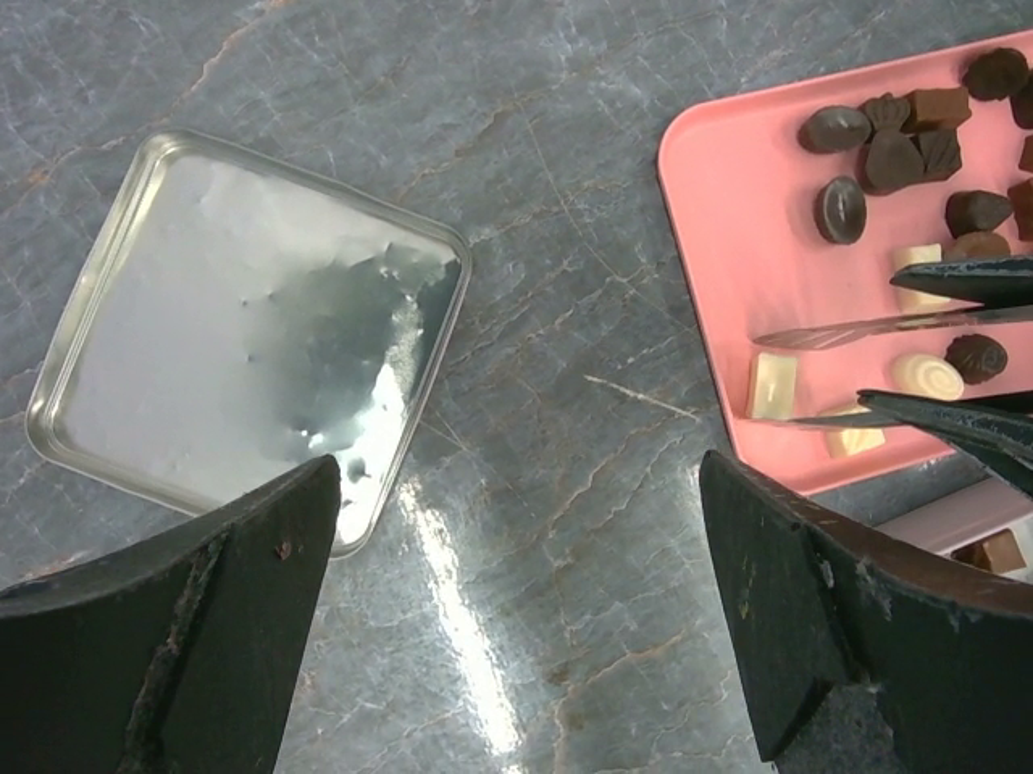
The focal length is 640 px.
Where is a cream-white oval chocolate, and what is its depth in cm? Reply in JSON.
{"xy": [924, 374], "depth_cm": 34.0}
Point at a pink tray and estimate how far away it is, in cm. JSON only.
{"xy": [740, 184], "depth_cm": 35.3}
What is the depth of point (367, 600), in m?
0.33
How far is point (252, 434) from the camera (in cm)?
33.1
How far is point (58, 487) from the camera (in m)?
0.33
